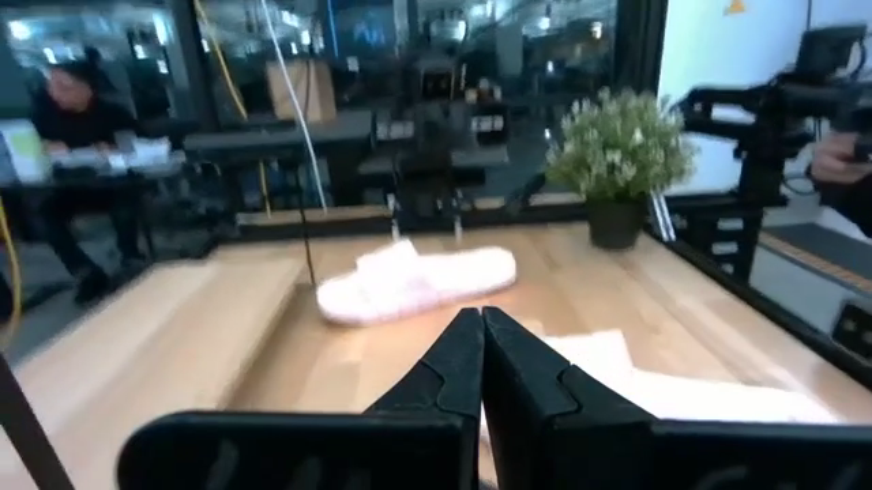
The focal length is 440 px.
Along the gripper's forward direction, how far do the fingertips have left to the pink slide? 38.3 centimetres.
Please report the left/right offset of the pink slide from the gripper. Left by 5.5 centimetres.
